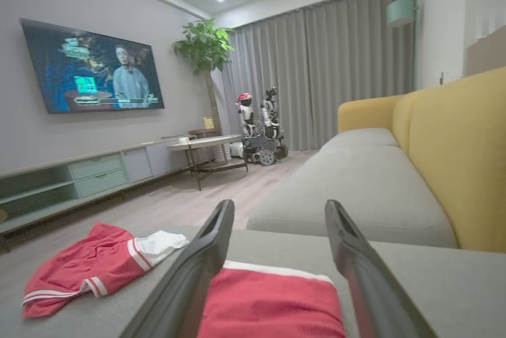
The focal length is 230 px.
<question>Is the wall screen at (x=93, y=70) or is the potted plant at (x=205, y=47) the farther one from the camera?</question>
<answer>the potted plant</answer>
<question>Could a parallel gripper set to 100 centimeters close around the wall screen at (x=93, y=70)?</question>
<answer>yep</answer>
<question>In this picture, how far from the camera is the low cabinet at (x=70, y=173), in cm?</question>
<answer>about 174.4 centimeters</answer>
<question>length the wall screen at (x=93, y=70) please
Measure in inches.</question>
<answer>about 46.1 inches</answer>
